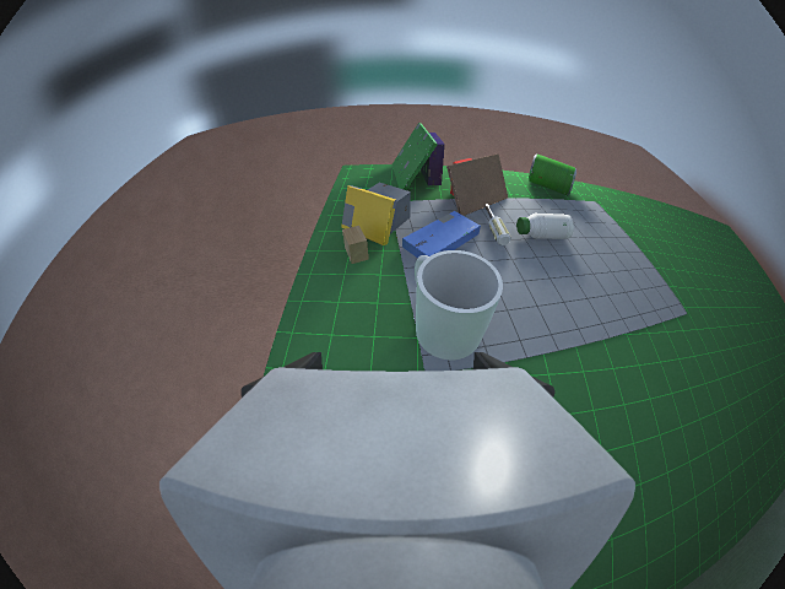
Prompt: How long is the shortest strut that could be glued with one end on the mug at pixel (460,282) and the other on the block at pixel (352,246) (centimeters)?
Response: 10 cm

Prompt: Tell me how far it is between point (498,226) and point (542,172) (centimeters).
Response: 27 cm

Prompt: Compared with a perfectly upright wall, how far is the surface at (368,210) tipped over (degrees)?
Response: 22°

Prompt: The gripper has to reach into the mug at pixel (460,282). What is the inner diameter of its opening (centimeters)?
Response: 8 cm

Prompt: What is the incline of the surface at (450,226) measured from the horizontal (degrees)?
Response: 0°

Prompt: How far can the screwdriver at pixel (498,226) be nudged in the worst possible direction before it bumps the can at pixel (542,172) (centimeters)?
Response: 19 cm

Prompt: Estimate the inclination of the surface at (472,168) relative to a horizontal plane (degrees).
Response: 61°

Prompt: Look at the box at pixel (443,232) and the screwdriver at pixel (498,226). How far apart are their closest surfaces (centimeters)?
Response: 2 cm

